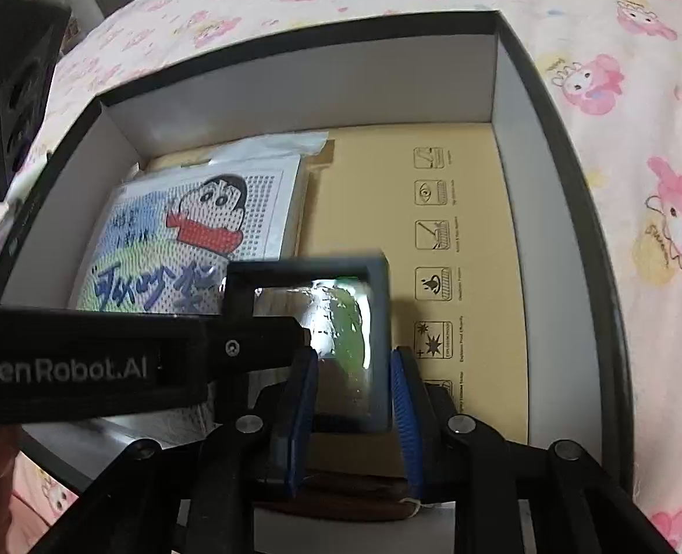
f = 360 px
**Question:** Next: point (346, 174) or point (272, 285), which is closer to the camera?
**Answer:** point (272, 285)

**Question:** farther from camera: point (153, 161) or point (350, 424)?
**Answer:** point (153, 161)

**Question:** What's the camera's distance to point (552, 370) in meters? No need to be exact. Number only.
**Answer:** 0.11

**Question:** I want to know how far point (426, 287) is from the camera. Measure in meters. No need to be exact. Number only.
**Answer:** 0.17

